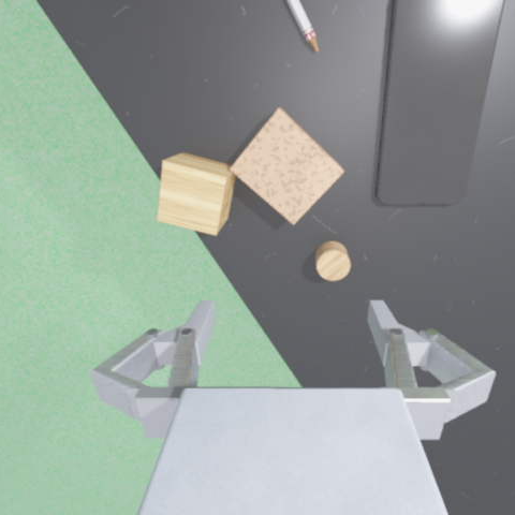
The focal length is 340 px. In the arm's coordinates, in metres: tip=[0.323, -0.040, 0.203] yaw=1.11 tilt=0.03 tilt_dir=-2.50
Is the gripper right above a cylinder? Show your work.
Cylinder: at (332, 261)
Going straight down, the gripper lands at: (295, 223)
Offset right in the picture ≈ 0.032 m
Offset up in the picture ≈ -0.026 m
Picture right, in the arm's axes = (cos(yaw), sin(yaw)) = (cos(1.11), sin(1.11)) = (0.445, 0.896)
Picture up, in the arm's axes = (-sin(yaw), cos(yaw)) = (-0.896, 0.445)
Move = offset right × picture right + offset up × picture up = 0.032 × (0.445, 0.896) + (-0.026) × (-0.896, 0.445) = (0.038, 0.017) m
Target = tip + move = (0.323, -0.040) + (0.038, 0.017) = (0.361, -0.023) m
Distance to move = √(0.038² + 0.017²) = 0.042 m
Lined up (within 0.02 m)? 0.042 ≥ 0.02, so no
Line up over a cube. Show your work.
Cube: at (195, 193)
Going straight down, the gripper lands at: (295, 223)
Offset right in the picture ≈ -0.075 m
Offset up in the picture ≈ 0.038 m
Picture right, in the arm's axes = (cos(yaw), sin(yaw)) = (cos(1.11), sin(1.11)) = (0.445, 0.896)
Picture up, in the arm's axes = (-sin(yaw), cos(yaw)) = (-0.896, 0.445)
Move = offset right × picture right + offset up × picture up = -0.075 × (0.445, 0.896) + 0.038 × (-0.896, 0.445) = (-0.067, -0.050) m
Target = tip + move = (0.323, -0.040) + (-0.067, -0.050) = (0.256, -0.090) m
Distance to move = √((-0.067)² + (-0.050)²) = 0.084 m
Lined up before moving (within 0.02 m)? 0.084 ≥ 0.02, so no
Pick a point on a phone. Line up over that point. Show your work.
Phone: at (433, 98)
Going straight down, the gripper lands at: (295, 223)
Offset right in the picture ≈ 0.103 m
Offset up in the picture ≈ 0.103 m
Picture right, in the arm's axes = (cos(yaw), sin(yaw)) = (cos(1.11), sin(1.11)) = (0.445, 0.896)
Picture up, in the arm's axes = (-sin(yaw), cos(yaw)) = (-0.896, 0.445)
Move = offset right × picture right + offset up × picture up = 0.103 × (0.445, 0.896) + 0.103 × (-0.896, 0.445) = (-0.046, 0.138) m
Target = tip + move = (0.323, -0.040) + (-0.046, 0.138) = (0.277, 0.098) m
Distance to move = √((-0.046)² + 0.138²) = 0.145 m
Lined up before moving (within 0.02 m)? 0.145 ≥ 0.02, so no
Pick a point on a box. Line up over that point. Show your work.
Box: at (287, 166)
Going straight down, the gripper lands at: (295, 223)
Offset right in the picture ≈ -0.007 m
Offset up in the picture ≈ 0.055 m
Picture right, in the arm's axes = (cos(yaw), sin(yaw)) = (cos(1.11), sin(1.11)) = (0.445, 0.896)
Picture up, in the arm's axes = (-sin(yaw), cos(yaw)) = (-0.896, 0.445)
Move = offset right × picture right + offset up × picture up = -0.007 × (0.445, 0.896) + 0.055 × (-0.896, 0.445) = (-0.052, 0.018) m
Target = tip + move = (0.323, -0.040) + (-0.052, 0.018) = (0.271, -0.022) m
Distance to move = √((-0.052)² + 0.018²) = 0.055 m
Lined up before moving (within 0.02 m)? 0.055 ≥ 0.02, so no
